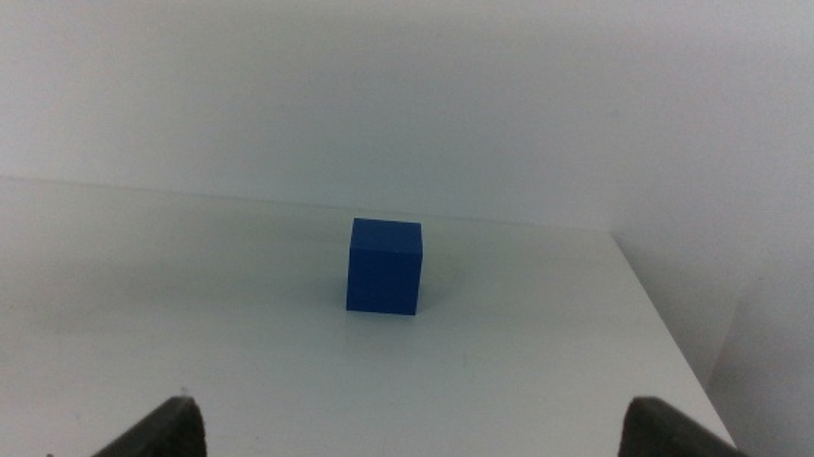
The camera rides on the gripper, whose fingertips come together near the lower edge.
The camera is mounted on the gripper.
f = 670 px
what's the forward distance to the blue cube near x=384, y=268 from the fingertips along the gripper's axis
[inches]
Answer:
13.4in.
